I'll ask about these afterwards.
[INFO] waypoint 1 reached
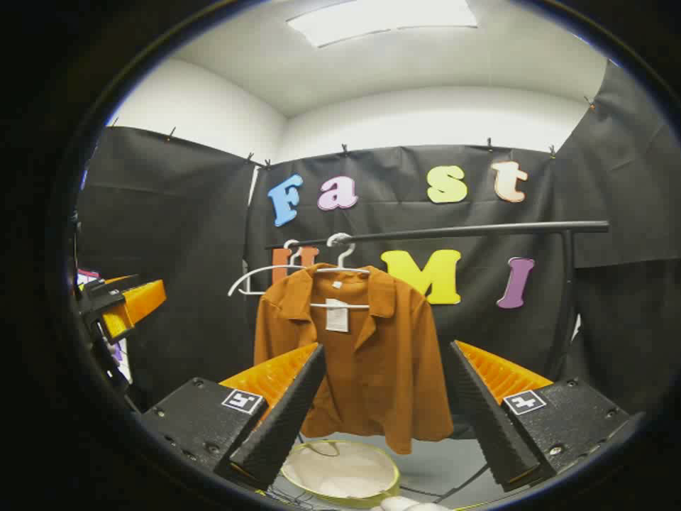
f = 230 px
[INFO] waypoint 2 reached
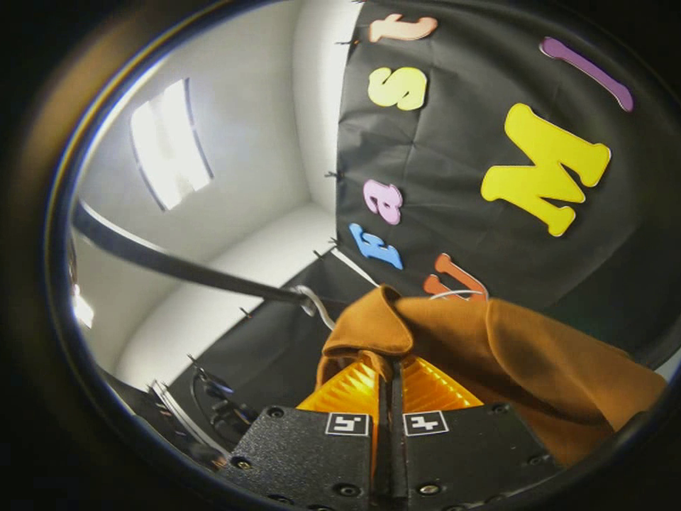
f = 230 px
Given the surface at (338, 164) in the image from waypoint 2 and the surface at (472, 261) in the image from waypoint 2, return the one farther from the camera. the surface at (338, 164) in the image from waypoint 2
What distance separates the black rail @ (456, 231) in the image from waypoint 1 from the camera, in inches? 12.2 inches
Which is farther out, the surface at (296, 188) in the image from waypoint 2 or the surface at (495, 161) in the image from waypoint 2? the surface at (296, 188) in the image from waypoint 2
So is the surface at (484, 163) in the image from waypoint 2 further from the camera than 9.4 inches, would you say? yes
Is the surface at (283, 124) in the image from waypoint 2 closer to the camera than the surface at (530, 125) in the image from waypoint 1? no
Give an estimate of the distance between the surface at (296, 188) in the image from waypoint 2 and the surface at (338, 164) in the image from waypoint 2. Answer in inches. 51.4 inches
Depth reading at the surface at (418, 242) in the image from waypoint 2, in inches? 38.3 inches
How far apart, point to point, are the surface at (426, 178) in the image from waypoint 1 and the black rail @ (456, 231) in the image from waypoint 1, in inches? 33.2 inches
